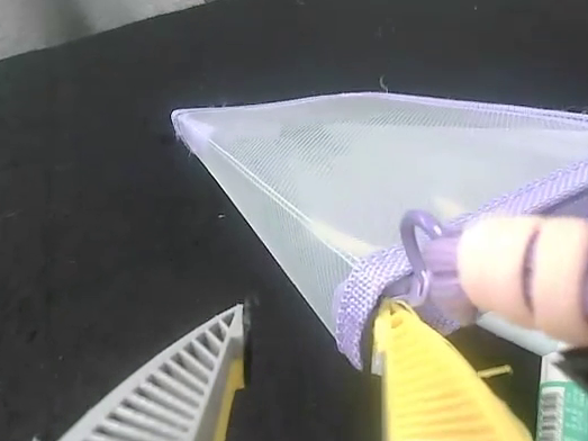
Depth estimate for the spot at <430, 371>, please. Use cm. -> 9.8 cm
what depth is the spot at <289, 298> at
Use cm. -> 29.3 cm
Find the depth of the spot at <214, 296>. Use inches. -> 12.1 in
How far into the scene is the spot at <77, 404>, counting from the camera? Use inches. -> 11.3 in
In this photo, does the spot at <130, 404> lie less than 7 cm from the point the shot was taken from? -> no
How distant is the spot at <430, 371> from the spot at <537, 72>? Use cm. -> 32.1 cm
